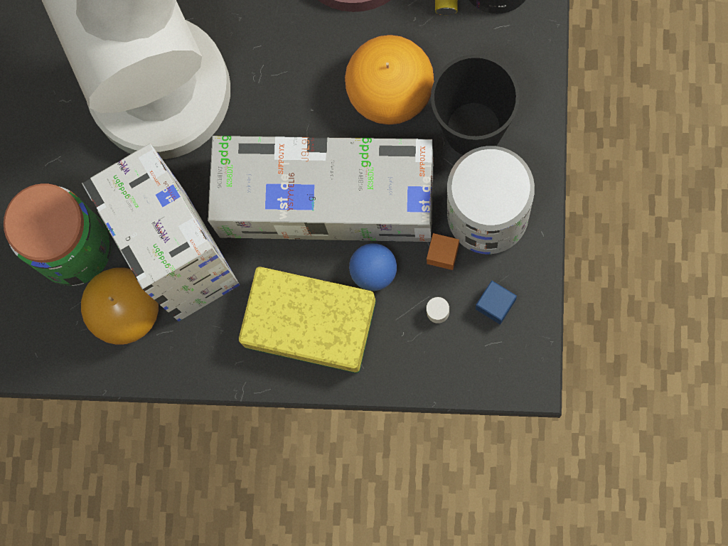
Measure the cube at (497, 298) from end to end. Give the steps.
Actual size ≈ 2.9 cm
Endpoints: (487, 316), (504, 288)
Apparent size = √((504 − 487)² + (316 − 288)²) = 33 px
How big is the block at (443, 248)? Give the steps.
Actual size ≈ 2.7 cm
Endpoints: (439, 266), (446, 237)
Apparent size = √((446 − 439)² + (266 − 237)²) = 30 px
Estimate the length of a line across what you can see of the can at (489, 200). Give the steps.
Actual size ≈ 7.2 cm
Endpoints: (447, 200), (532, 200)
Apparent size = 532 − 447 = 85 px
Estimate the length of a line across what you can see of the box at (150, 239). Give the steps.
Actual size ≈ 7.5 cm
Endpoints: (123, 256), (197, 212)
Apparent size = √((197 − 123)² + (256 − 212)²) = 86 px
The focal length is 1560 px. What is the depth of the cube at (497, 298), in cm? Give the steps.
Depth = focal length × actual size / apparent size = 1560 × 2.9 / 33 = 137.1 cm
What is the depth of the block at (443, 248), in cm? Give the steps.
Depth = focal length × actual size / apparent size = 1560 × 2.7 / 30 = 140.4 cm
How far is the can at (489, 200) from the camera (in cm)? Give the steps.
Depth = focal length × actual size / apparent size = 1560 × 7.2 / 85 = 132.1 cm
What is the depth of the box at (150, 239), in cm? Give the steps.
Depth = focal length × actual size / apparent size = 1560 × 7.5 / 86 = 136.0 cm
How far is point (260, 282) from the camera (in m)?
1.39
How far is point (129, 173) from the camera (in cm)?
127.5
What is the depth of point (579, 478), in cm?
220.1
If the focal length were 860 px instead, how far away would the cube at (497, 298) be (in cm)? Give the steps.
Depth = focal length × actual size / apparent size = 860 × 2.9 / 33 = 75.6 cm
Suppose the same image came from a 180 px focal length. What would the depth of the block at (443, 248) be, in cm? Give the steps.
Depth = focal length × actual size / apparent size = 180 × 2.7 / 30 = 16.2 cm
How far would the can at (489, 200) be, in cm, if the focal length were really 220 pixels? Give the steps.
Depth = focal length × actual size / apparent size = 220 × 7.2 / 85 = 18.6 cm
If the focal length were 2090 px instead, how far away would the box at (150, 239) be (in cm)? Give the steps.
Depth = focal length × actual size / apparent size = 2090 × 7.5 / 86 = 182.3 cm
